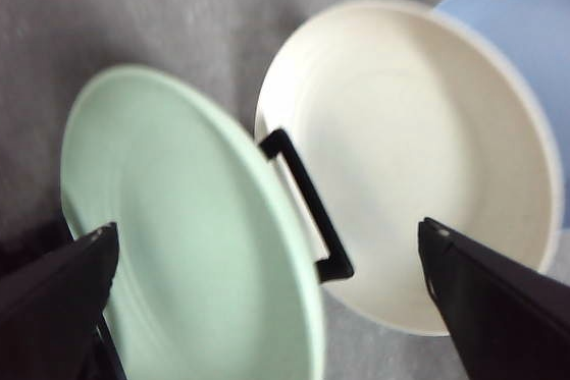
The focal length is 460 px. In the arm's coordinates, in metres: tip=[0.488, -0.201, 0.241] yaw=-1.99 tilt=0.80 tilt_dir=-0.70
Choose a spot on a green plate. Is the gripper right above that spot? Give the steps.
Green plate: pixel (192, 234)
Spot straight below the gripper: (207, 280)
Offset right in the picture ≈ -0.010 m
Offset up in the picture ≈ 0.022 m
Picture right, in the arm's axes = (cos(yaw), sin(yaw)) = (cos(-1.99), sin(-1.99)) = (-0.407, -0.913)
Picture up, in the arm's axes = (-sin(yaw), cos(yaw)) = (0.913, -0.407)
Move = offset right × picture right + offset up × picture up = -0.010 × (-0.407, -0.913) + 0.022 × (0.913, -0.407) = (0.024, 0.000) m
New position = tip + move = (0.488, -0.201) + (0.024, 0.000) = (0.512, -0.201) m
Distance to move = √(0.024² + 0.000²) = 0.024 m
Lined up (within 0.02 m)? 0.024 ≥ 0.02, so no
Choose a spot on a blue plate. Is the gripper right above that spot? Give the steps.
Blue plate: pixel (537, 50)
Spot straight below the gripper: (207, 280)
Offset right in the picture ≈ 0.234 m
Offset up in the picture ≈ 0.169 m
Picture right, in the arm's axes = (cos(yaw), sin(yaw)) = (cos(-1.99), sin(-1.99)) = (-0.407, -0.913)
Picture up, in the arm's axes = (-sin(yaw), cos(yaw)) = (0.913, -0.407)
Move = offset right × picture right + offset up × picture up = 0.234 × (-0.407, -0.913) + 0.169 × (0.913, -0.407) = (0.059, -0.282) m
New position = tip + move = (0.488, -0.201) + (0.059, -0.282) = (0.547, -0.483) m
Distance to move = √(0.059² + (-0.282)²) = 0.288 m
Lined up (within 0.02 m)? 0.288 ≥ 0.02, so no
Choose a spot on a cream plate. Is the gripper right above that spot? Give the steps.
Cream plate: pixel (415, 173)
Spot straight below the gripper: (207, 280)
Offset right in the picture ≈ 0.120 m
Offset up in the picture ≈ 0.063 m
Picture right, in the arm's axes = (cos(yaw), sin(yaw)) = (cos(-1.99), sin(-1.99)) = (-0.407, -0.913)
Picture up, in the arm's axes = (-sin(yaw), cos(yaw)) = (0.913, -0.407)
Move = offset right × picture right + offset up × picture up = 0.120 × (-0.407, -0.913) + 0.063 × (0.913, -0.407) = (0.009, -0.135) m
New position = tip + move = (0.488, -0.201) + (0.009, -0.135) = (0.497, -0.336) m
Distance to move = √(0.009² + (-0.135)²) = 0.135 m
Lined up (within 0.02 m)? 0.135 ≥ 0.02, so no
